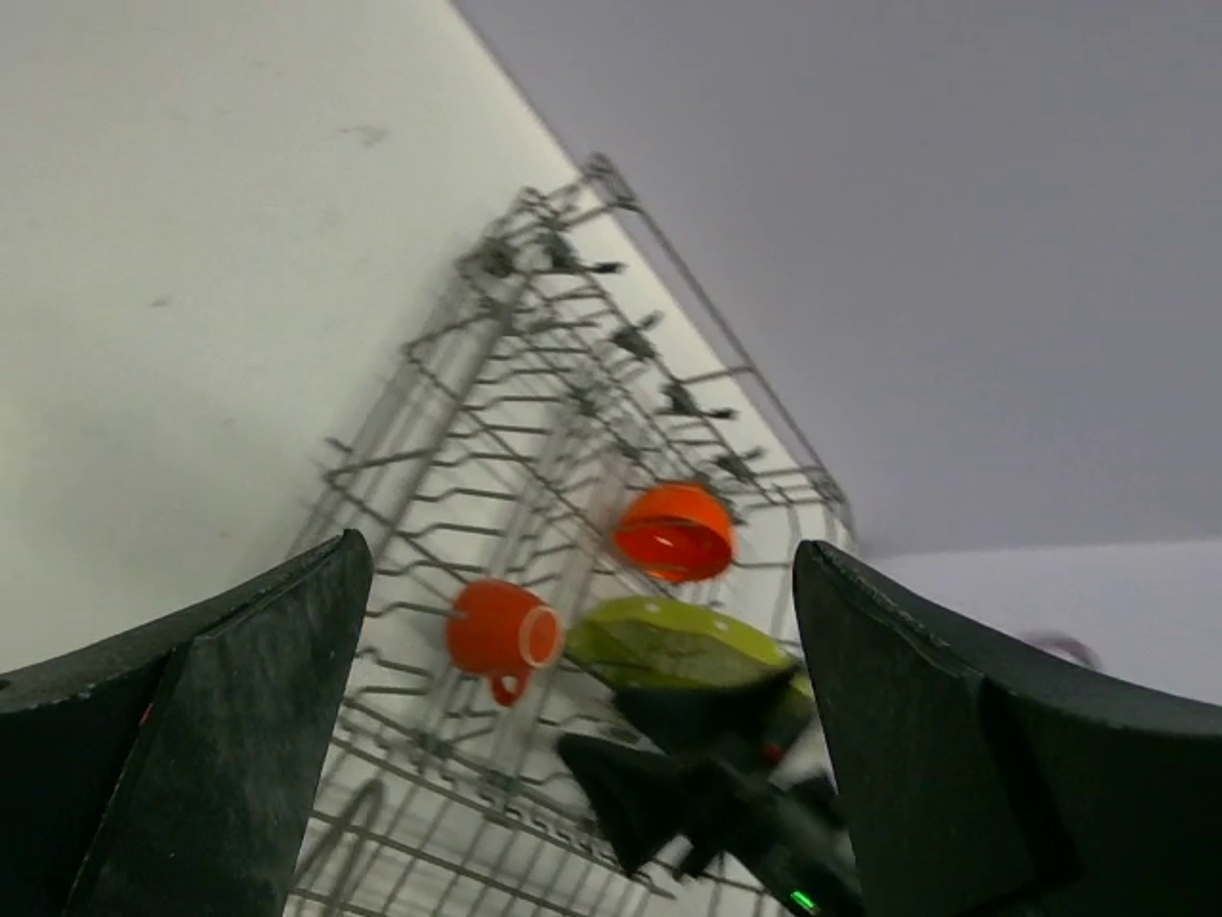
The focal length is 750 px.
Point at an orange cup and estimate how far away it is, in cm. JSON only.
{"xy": [503, 631], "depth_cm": 46.2}
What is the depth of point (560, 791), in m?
0.598
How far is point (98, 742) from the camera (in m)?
0.071
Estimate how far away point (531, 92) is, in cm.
69.3
